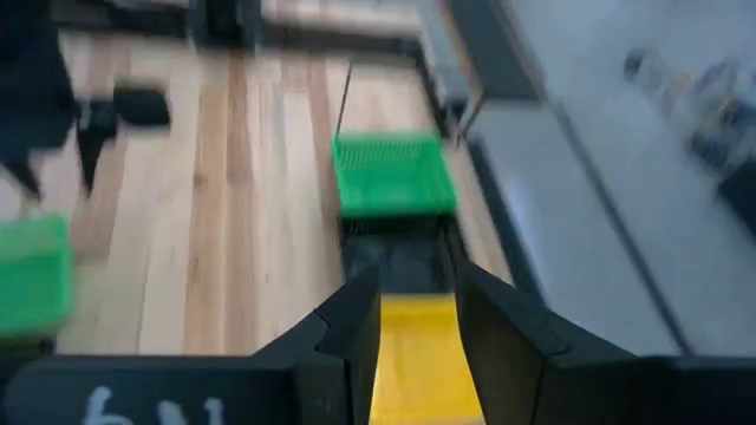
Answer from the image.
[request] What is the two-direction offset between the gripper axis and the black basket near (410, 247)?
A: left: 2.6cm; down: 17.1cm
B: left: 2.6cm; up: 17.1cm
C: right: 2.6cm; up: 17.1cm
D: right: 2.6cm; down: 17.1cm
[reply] D
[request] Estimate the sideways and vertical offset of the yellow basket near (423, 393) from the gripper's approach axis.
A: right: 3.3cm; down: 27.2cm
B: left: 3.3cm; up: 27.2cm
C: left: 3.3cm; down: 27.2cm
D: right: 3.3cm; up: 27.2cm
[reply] A
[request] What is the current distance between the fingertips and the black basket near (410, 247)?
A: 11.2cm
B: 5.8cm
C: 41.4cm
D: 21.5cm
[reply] C
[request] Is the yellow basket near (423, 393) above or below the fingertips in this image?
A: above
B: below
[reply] B
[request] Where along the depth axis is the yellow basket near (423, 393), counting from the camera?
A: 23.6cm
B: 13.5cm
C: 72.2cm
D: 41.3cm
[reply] D
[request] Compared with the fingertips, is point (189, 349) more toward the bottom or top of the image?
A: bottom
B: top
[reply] A
